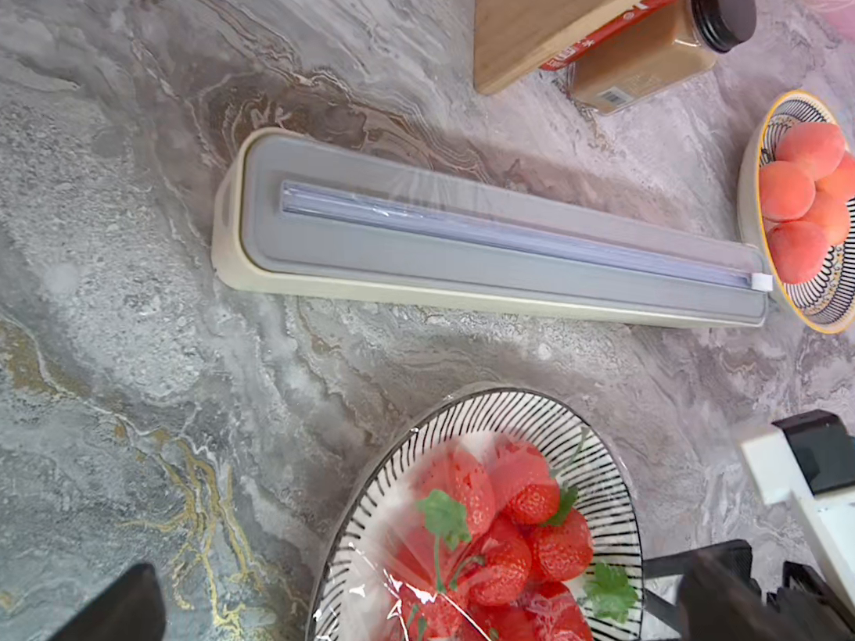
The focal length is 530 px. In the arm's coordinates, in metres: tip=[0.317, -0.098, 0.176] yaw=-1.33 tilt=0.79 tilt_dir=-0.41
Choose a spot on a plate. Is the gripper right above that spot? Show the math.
Plate: at (372, 482)
Spot straight below the gripper: (228, 451)
Error right in the image ≈ 0.060 m
Error up in the image ≈ -0.016 m
Image right, in the arm's axes = (cos(yaw), sin(yaw)) = (cos(-1.33), sin(-1.33)) = (0.238, -0.971)
Image up, in the arm's axes = (-sin(yaw), cos(yaw)) = (0.971, 0.238)
Move = error right · image right + error up · image up = 0.060 · (0.238, -0.971) + (-0.016) · (0.971, 0.238) = (-0.001, -0.062) m
Target = tip + move = (0.317, -0.098) + (-0.001, -0.062) = (0.316, -0.160) m
Length of the move = √((-0.001)² + (-0.062)²) = 0.062 m
Lined up (within 0.02 m)? 0.062 ≥ 0.02, so no
